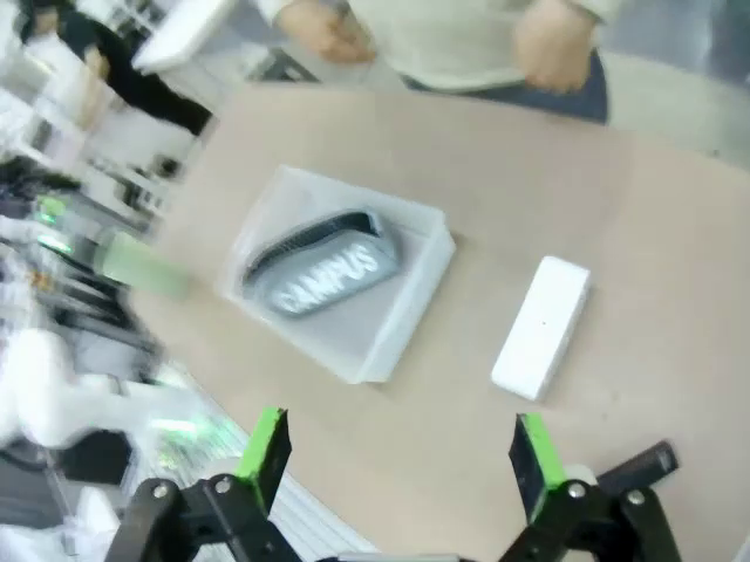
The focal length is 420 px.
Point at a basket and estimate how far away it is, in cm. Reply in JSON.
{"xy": [382, 340], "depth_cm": 45.7}
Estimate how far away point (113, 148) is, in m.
3.252
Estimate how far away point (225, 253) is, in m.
0.758
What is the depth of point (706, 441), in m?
0.303
